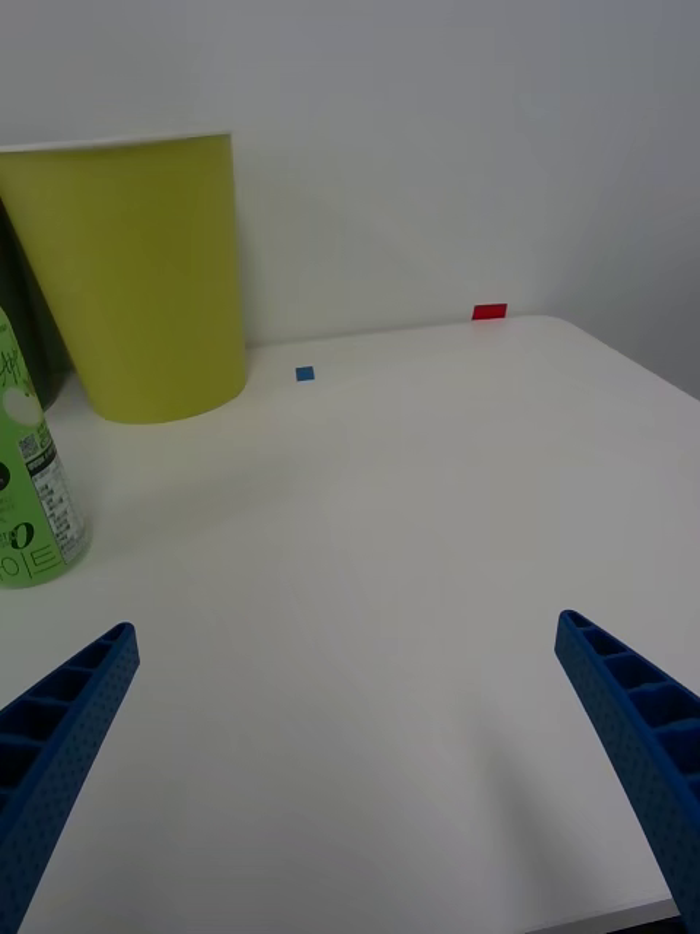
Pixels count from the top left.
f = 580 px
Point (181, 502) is 0.00 meters above the work surface.
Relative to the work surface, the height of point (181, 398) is 0.02 meters.
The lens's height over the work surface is 0.23 meters.
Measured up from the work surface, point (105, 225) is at 0.17 meters.
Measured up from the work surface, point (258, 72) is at 0.27 meters.
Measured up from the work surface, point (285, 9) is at 0.32 meters.
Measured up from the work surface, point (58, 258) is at 0.15 meters.
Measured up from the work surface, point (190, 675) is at 0.00 meters.
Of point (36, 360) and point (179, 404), point (36, 360) is higher.
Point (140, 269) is 0.14 meters above the work surface.
